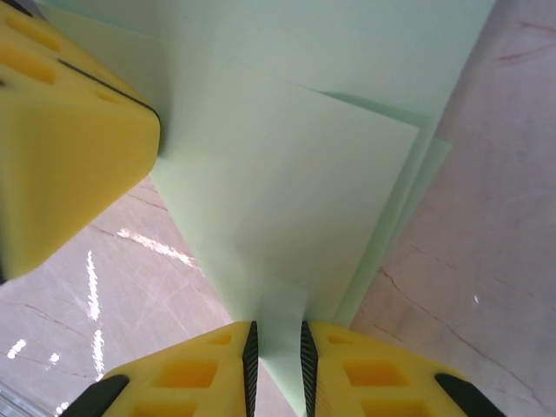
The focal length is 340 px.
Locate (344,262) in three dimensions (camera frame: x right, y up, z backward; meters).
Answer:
(0.016, -0.012, -0.078)

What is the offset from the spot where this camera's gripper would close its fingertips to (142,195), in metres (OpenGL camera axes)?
(-0.039, 0.039, -0.003)

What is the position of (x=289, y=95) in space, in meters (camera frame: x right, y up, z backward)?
(0.003, 0.023, -0.068)

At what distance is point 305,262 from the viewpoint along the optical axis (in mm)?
82

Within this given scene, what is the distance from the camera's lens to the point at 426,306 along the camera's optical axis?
7.6cm

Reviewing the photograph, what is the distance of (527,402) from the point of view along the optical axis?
0.077 meters

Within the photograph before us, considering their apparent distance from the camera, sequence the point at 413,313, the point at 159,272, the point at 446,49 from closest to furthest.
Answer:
1. the point at 446,49
2. the point at 413,313
3. the point at 159,272

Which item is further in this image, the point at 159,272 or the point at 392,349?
the point at 159,272

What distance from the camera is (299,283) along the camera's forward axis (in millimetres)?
86

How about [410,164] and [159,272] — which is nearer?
[410,164]

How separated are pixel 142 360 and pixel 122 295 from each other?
0.059 m

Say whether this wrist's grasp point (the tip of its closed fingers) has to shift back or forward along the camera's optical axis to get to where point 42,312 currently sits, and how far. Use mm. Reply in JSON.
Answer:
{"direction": "forward", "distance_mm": 57}

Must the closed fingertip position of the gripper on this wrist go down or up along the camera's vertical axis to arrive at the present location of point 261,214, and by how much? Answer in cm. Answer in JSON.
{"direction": "up", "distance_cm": 3.4}

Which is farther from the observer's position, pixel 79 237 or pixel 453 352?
pixel 79 237

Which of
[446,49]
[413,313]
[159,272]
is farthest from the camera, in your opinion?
[159,272]

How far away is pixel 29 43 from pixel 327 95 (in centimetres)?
5.6

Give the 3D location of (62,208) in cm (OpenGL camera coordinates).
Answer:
(-3.8, 0.0, -6.1)

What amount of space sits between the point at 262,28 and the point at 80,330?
14.2 cm

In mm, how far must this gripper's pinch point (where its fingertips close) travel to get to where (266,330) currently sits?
6

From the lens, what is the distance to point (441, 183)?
6.4cm

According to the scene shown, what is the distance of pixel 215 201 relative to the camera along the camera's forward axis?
0.086 metres

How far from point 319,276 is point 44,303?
12.9 cm

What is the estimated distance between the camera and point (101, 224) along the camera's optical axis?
108mm

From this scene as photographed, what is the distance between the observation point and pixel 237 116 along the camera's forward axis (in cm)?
7.4

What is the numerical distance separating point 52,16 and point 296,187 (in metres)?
0.071

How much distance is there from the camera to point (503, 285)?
0.068 m

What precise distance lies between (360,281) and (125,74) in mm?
74
